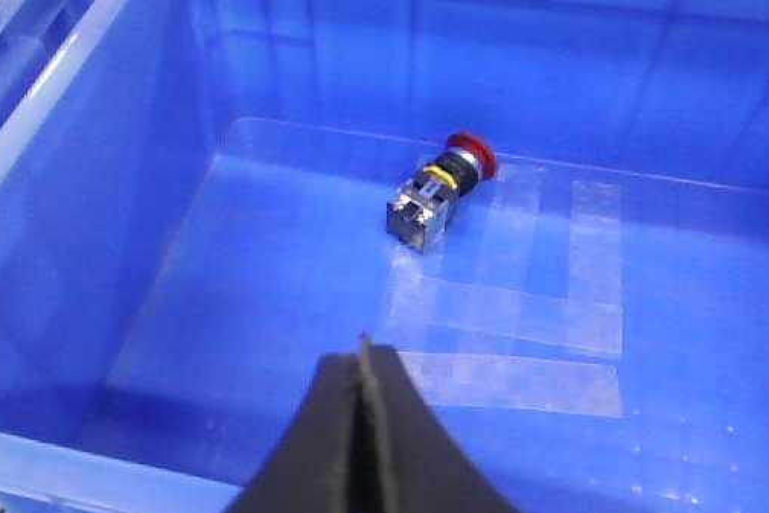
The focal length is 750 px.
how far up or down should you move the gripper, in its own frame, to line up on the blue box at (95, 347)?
Go 14.1cm down.
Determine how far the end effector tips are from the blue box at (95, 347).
I'd put it at 31.5cm.
